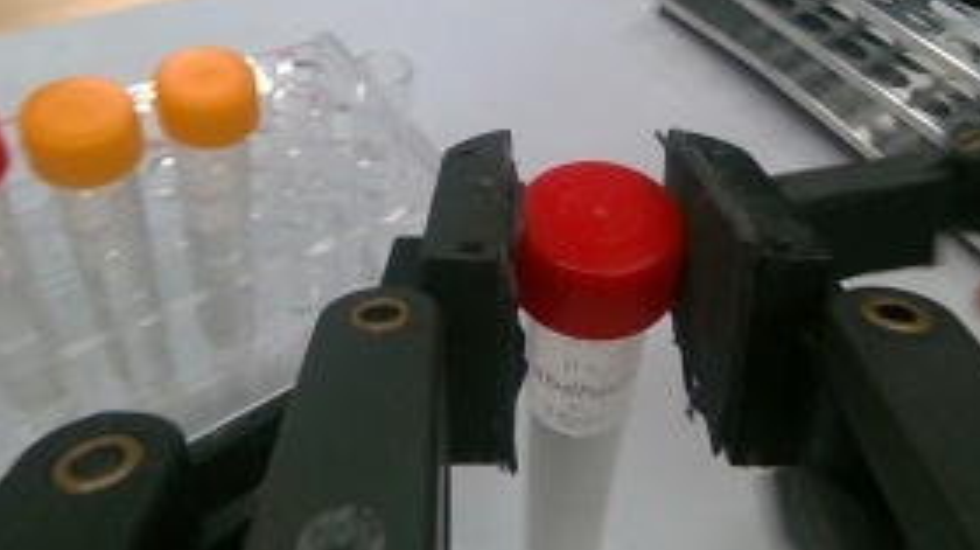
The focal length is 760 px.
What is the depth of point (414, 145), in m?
0.23
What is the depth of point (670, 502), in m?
0.24
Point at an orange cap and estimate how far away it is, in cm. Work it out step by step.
Location: (82, 120)
Opposite edges: (67, 78), (95, 187)
Size in pixels = √((95 − 67)² + (187 − 78)²) = 113 px
True size ≈ 2.1 cm
Depth = focal length × true size ÷ size in pixels = 760 × 2.1 ÷ 113 = 14.1 cm
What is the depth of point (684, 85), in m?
0.40
